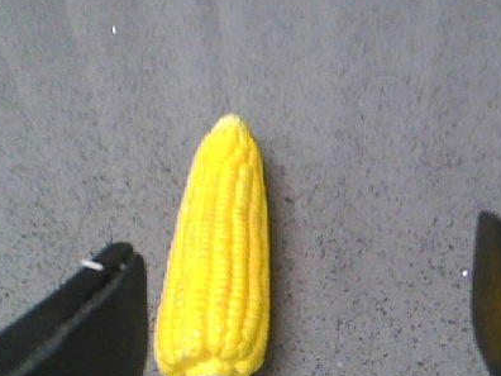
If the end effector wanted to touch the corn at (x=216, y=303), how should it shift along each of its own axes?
41 mm to the left, 104 mm down, 130 mm forward
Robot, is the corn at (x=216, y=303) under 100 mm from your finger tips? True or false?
false
